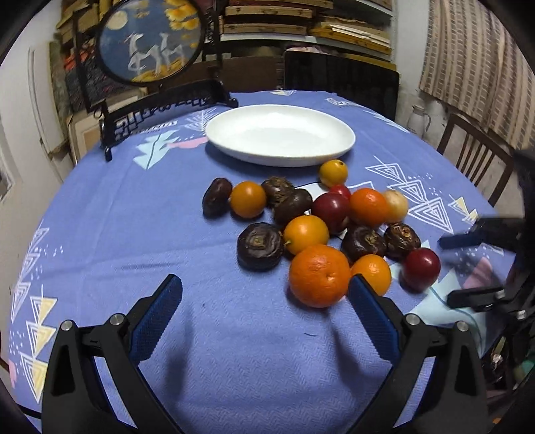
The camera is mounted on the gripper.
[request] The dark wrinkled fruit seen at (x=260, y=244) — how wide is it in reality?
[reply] Around 3.8 cm across.
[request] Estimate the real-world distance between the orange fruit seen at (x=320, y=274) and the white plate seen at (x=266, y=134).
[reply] Straight line: 30.1 cm.
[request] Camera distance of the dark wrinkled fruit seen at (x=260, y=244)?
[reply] Around 16.5 cm.
